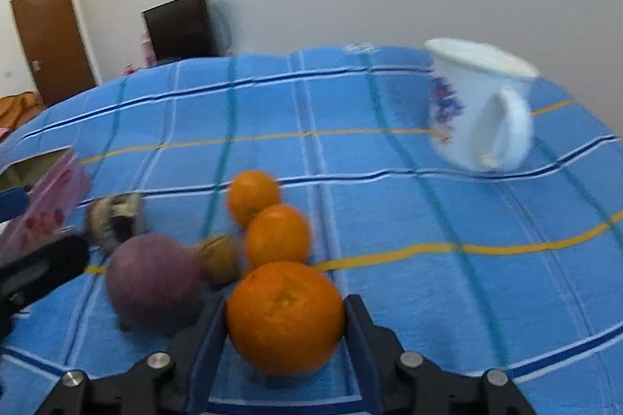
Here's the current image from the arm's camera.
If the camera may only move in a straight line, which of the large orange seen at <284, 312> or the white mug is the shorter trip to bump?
the large orange
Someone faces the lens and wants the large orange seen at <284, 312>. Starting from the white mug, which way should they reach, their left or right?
right
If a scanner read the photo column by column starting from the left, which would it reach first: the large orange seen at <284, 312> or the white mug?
the large orange
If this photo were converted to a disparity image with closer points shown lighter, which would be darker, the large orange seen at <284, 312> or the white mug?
the white mug
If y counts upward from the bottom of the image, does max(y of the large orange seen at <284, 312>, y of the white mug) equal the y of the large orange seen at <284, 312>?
no
